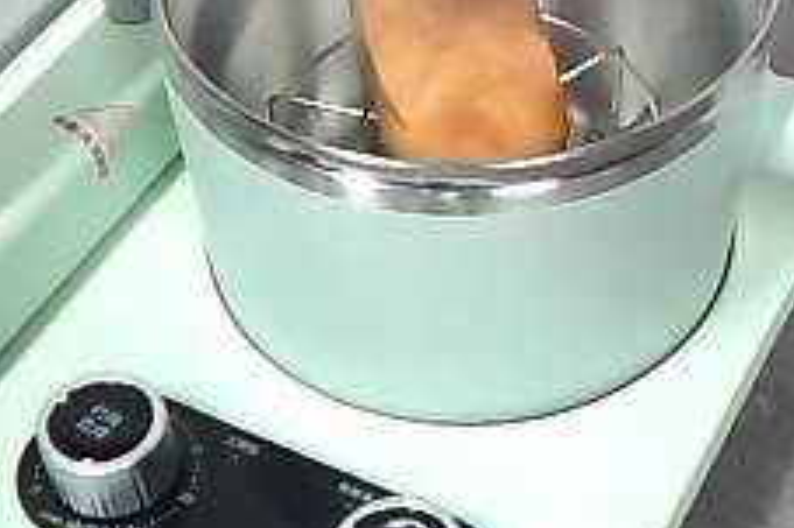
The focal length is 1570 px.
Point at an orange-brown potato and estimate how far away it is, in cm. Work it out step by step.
Position in the image: (459, 61)
Endpoints: (368, 62), (539, 25)
Size in the image = sqrt((539 - 368)^2 + (62 - 25)^2) = 175 px
Actual size ≈ 4.4 cm
Distance = focal length * actual size / size in the image = 1570 * 4.4 / 175 = 39.5 cm
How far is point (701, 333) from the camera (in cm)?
43.6
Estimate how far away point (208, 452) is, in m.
0.41
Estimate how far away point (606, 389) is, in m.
0.42
